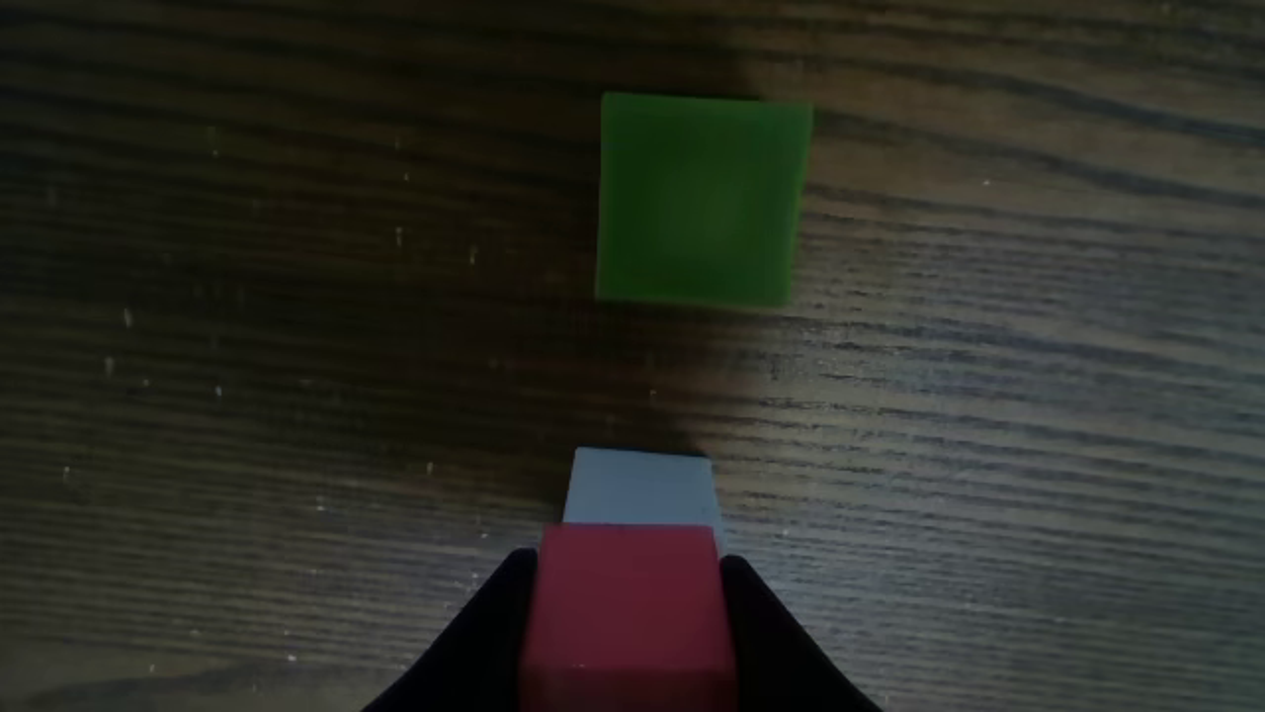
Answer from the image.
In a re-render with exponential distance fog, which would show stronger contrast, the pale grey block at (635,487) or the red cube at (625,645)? The red cube
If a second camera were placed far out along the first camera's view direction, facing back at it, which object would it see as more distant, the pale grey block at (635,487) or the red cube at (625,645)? The red cube
